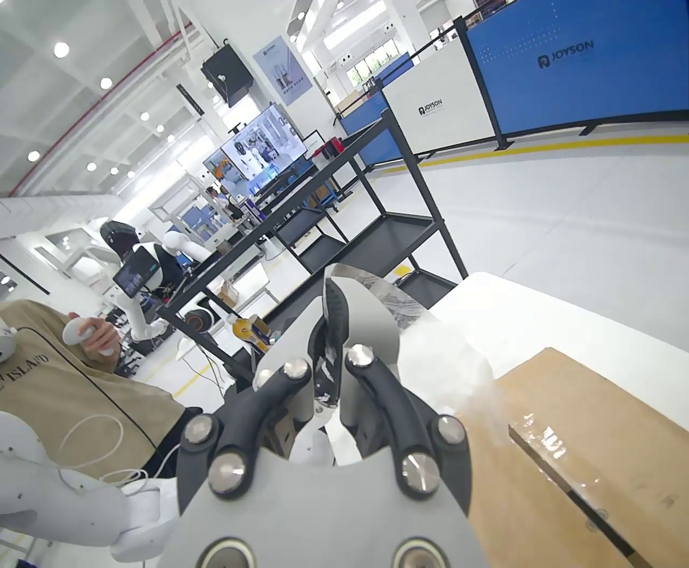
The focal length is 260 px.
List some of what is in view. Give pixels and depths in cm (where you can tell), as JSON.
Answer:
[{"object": "clear strip", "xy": [447, 350]}, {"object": "box", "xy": [582, 419], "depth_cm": 25.4}]

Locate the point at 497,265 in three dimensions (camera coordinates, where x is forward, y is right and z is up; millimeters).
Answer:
(1457, 904, 124)

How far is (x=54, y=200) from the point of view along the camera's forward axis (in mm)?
3843

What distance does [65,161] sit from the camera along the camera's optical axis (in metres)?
3.60

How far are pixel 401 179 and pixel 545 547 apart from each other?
11.512ft

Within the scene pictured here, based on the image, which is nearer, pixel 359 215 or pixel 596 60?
pixel 596 60

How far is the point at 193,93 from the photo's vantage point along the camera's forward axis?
3.91 m

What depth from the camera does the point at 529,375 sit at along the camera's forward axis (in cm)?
31.4

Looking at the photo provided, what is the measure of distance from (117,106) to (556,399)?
18.388ft

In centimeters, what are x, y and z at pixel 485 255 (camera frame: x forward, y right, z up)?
(156.6, 90.1, 19.5)

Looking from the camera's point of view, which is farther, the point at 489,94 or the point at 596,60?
the point at 489,94

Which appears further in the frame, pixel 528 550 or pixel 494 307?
pixel 494 307

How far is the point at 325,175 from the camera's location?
674mm

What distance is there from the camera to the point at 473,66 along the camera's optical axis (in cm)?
200.5

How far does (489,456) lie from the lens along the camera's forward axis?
27.7 centimetres

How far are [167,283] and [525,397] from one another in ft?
5.62

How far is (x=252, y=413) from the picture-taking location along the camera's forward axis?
70 mm

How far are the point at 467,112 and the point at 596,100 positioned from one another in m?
1.02
